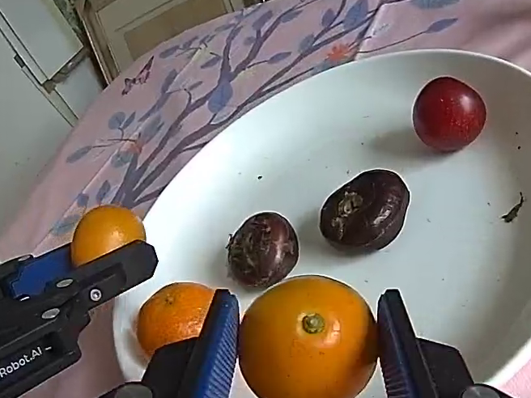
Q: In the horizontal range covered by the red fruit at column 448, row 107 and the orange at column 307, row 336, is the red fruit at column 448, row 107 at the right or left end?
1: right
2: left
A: 1
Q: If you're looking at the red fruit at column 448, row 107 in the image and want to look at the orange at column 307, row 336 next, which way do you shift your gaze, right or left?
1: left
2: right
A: 1
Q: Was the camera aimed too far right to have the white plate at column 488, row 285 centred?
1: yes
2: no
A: 2
